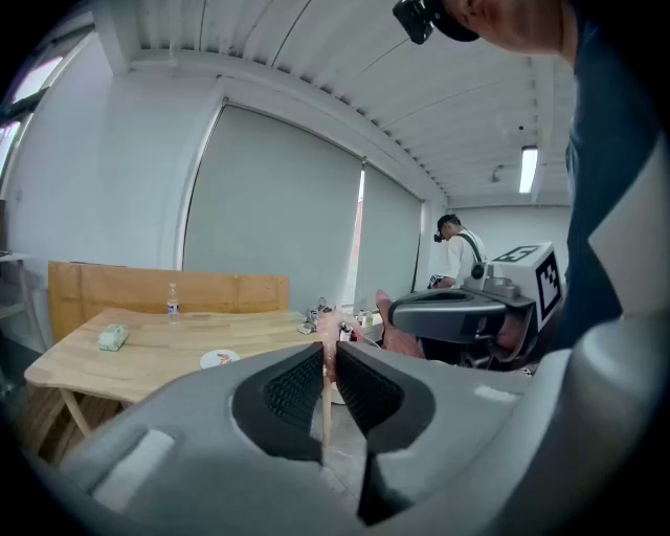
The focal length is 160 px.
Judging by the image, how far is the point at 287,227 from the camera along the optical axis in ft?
4.920

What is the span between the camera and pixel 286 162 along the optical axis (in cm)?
140.4

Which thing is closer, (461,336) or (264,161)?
(461,336)

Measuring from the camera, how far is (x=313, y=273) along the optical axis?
1.726 metres

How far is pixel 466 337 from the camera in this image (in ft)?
0.358

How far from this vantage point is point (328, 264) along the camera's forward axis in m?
1.834

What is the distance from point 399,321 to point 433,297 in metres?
0.062

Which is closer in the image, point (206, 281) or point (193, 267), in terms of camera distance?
point (206, 281)

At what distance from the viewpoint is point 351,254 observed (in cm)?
202.7

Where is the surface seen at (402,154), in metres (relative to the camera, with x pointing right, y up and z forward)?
(1.091, 1.786, 2.101)

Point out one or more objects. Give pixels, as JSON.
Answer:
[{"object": "shrimp", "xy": [332, 331]}]

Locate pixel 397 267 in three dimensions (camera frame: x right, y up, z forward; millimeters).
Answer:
(1104, -27, 2653)

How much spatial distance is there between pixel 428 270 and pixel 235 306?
332.1cm

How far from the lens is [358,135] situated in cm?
168.7

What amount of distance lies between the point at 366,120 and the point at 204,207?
2.116m

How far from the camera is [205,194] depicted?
102.1 cm

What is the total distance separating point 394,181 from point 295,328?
8.897 ft

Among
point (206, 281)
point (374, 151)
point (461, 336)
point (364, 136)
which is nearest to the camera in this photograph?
point (461, 336)
